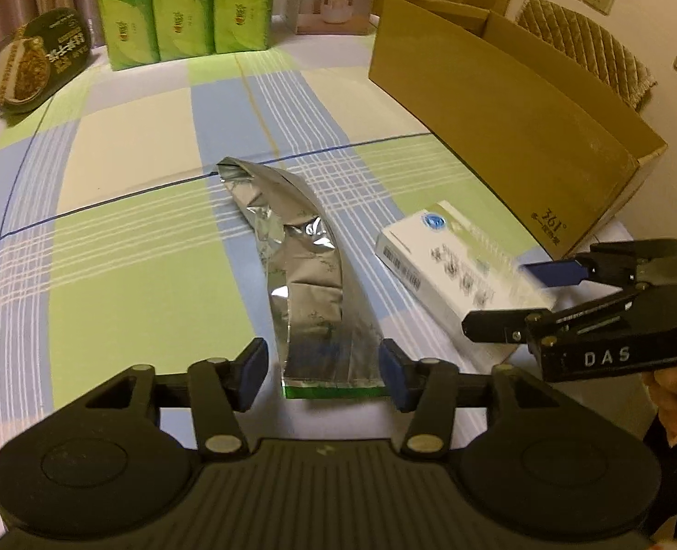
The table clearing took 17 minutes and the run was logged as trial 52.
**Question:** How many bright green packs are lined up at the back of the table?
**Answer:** There are three bright green packs.

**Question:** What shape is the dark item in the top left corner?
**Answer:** Rounded, like an oval

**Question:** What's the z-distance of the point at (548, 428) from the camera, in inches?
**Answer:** 2.3 in

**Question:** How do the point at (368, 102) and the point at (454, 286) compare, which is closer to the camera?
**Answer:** the point at (454, 286)

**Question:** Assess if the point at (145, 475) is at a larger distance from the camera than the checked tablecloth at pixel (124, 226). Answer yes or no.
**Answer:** no

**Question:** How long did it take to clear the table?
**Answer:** 17 minutes

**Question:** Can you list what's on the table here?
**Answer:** There is a shiny silver packet, a white box, an open cardboard box, some green packs, a dark green item with a food picture, and a checked tablecloth.

